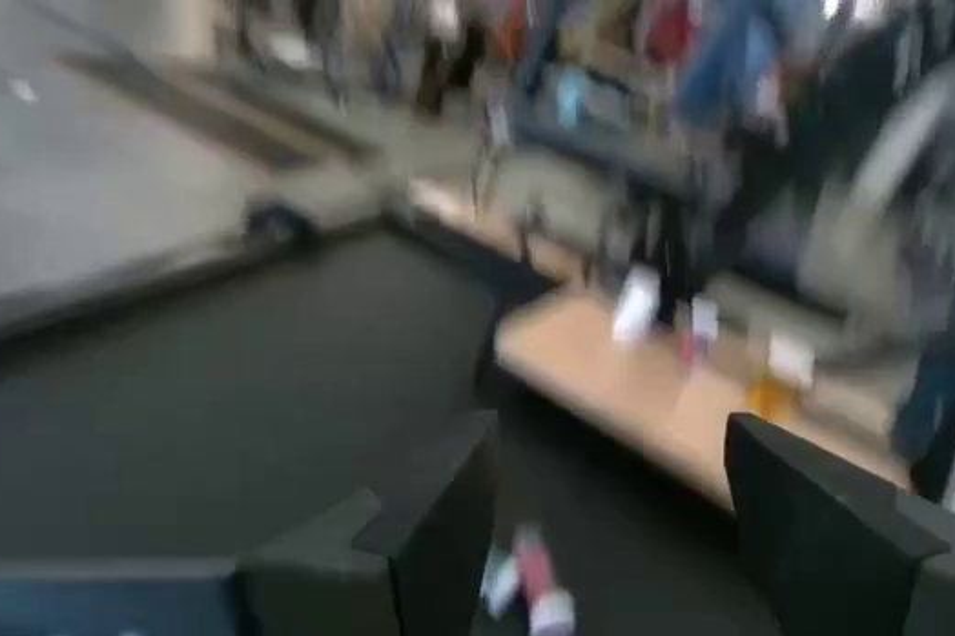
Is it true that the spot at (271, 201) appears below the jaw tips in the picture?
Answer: no
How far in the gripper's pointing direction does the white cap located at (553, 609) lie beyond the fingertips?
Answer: 0.168m
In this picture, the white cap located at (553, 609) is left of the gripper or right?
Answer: left
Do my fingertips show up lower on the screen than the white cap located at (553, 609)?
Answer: no
